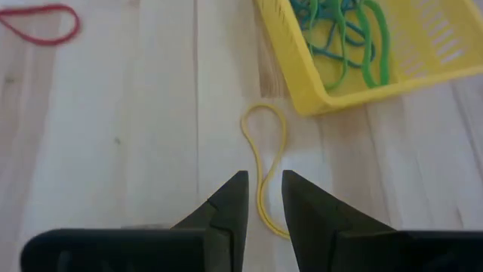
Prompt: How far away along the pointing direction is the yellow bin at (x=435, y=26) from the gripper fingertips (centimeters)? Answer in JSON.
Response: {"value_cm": 7.8}

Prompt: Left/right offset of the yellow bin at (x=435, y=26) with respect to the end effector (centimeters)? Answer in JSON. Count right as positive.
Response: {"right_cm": 11.4}

